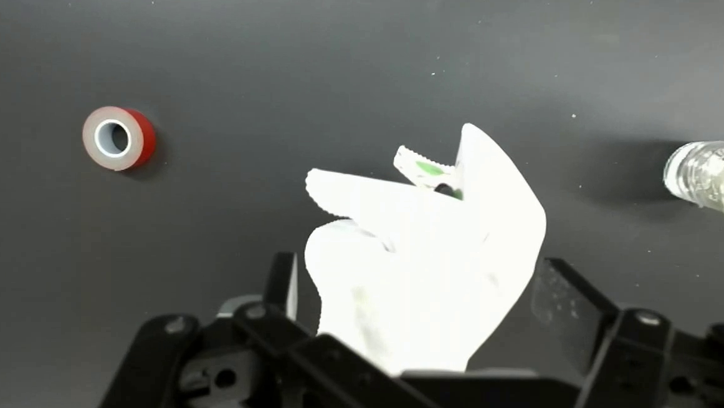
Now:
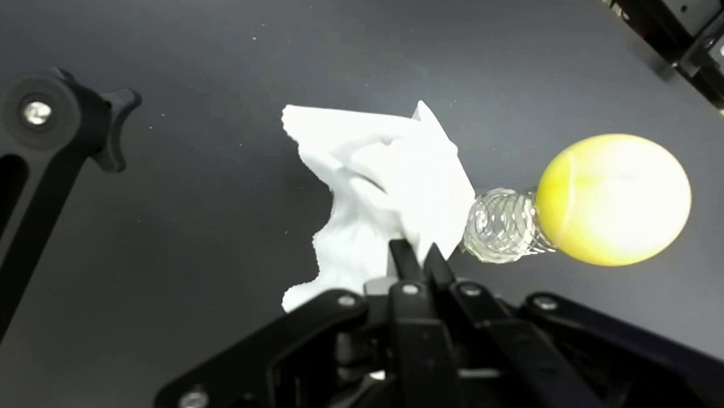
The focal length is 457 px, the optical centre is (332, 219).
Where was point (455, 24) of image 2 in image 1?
out of view
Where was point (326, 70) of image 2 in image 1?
[512, 77]
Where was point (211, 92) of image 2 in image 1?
[408, 137]
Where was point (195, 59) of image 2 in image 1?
[386, 113]
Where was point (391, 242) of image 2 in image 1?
moved
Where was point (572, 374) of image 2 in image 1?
on the gripper
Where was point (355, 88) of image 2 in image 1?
[545, 83]
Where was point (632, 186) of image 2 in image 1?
out of view
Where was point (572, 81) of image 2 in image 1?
out of view
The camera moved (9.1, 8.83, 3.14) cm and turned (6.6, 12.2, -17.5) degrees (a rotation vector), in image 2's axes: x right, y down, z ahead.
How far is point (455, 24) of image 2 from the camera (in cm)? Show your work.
In image 1: out of view, so can't triangulate
Estimated depth ≈ 38.6 cm
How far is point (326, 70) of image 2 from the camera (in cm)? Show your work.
In image 1: (512, 77)
Lens distortion: small
Without the rotation = (512, 77) rotated by (-6.6, -12.2, 17.5) degrees = (429, 180)
Disparity in y = 180 - 70 = 110 px
Pixels from centre = 180 - 219 = -39 px
Depth = (focal length * move down - pixels from centre * move ahead) / disparity = (457 * 8.83 - (-39) * 3.14) / 110 = (4035.31 - (-122.46)) / 110 = 4157.77 / 110 = 37.8 cm
